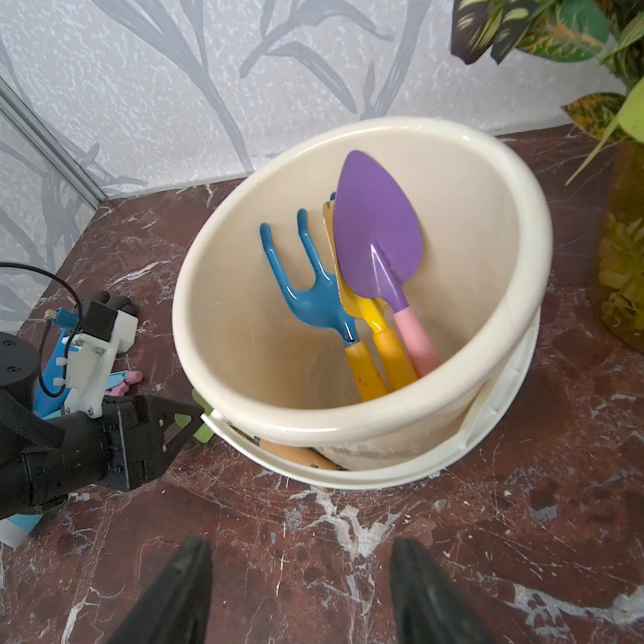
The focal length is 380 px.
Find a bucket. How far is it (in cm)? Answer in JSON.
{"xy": [238, 320], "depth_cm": 29.6}
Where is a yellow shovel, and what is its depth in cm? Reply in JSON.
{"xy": [379, 339], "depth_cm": 30.3}
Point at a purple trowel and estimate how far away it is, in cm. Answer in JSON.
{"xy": [379, 238], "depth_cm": 29.5}
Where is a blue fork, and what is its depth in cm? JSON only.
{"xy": [319, 308], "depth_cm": 30.9}
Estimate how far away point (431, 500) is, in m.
0.30
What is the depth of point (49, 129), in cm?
73.1
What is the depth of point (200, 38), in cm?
52.3
